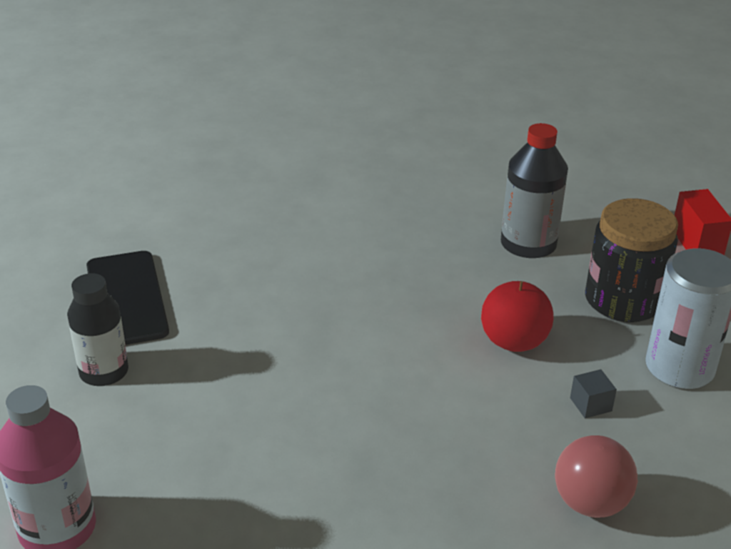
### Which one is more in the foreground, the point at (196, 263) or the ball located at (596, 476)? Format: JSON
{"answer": "ball located at (596, 476)"}

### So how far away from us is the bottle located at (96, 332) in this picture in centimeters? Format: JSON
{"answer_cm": 99.8}

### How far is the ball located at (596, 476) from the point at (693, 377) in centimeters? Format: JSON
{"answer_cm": 20.4}

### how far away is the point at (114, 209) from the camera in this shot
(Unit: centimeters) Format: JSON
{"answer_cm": 127.0}

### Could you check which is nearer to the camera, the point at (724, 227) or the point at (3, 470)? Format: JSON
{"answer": "point at (3, 470)"}

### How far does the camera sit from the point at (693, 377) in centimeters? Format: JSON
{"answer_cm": 103.1}

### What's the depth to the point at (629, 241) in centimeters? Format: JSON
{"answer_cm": 106.1}

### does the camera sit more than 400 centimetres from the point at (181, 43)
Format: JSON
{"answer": false}

